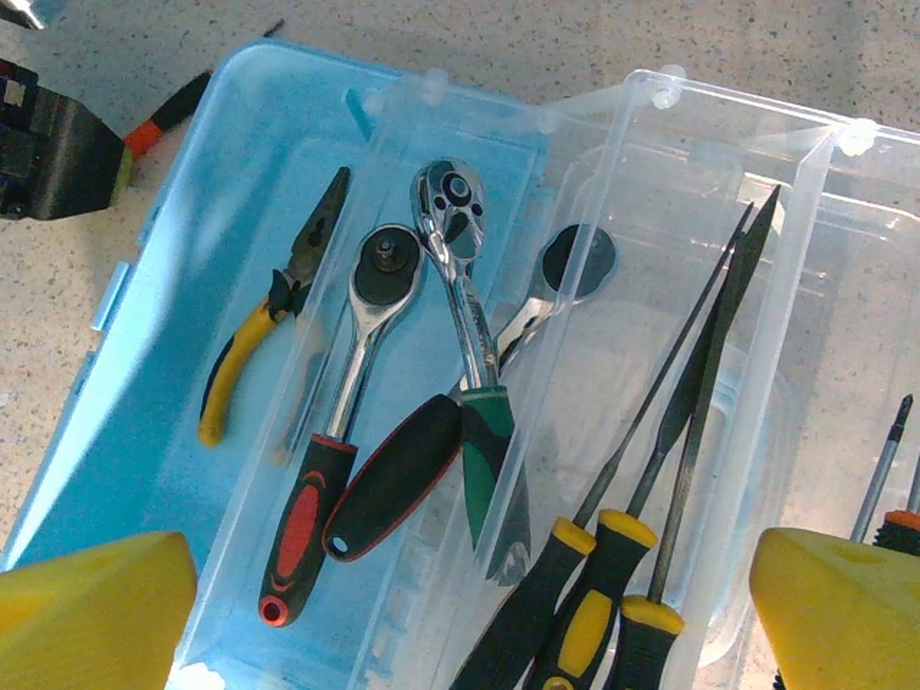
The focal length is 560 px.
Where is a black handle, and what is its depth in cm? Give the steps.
Location: (396, 475)
Endpoints: (332, 555), (458, 405)
Size in the image = sqrt((458 - 332)**2 + (555 - 405)**2) = 196 px
Actual size ~ 6.8 cm
Depth = focal length * actual size / size in the image = 560 * 6.8 / 196 = 19.4 cm
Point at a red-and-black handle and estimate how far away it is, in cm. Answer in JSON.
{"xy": [295, 532], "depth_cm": 19.4}
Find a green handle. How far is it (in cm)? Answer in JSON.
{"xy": [480, 447], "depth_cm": 18.6}
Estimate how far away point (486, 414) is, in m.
0.189
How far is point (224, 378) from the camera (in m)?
0.290
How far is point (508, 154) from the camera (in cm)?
24.0
